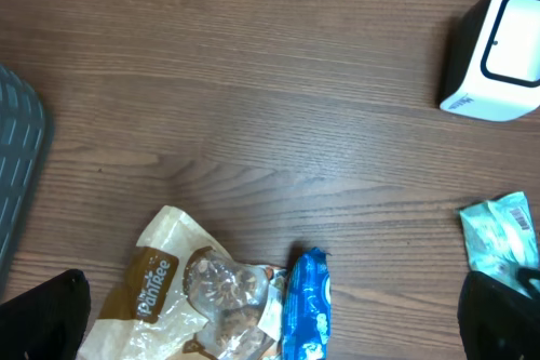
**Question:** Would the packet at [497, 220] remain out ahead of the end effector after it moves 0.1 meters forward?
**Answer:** Yes

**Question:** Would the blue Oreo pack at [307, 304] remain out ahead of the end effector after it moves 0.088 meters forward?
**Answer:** Yes

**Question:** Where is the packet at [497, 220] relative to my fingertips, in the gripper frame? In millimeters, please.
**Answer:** Move the gripper 256 millimeters right, 154 millimeters down and 255 millimeters forward.

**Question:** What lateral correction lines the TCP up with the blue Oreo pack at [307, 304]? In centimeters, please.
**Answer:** Approximately 3.8 centimeters right.

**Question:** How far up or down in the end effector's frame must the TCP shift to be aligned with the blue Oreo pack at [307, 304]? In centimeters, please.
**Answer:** Move 20.5 centimeters down.

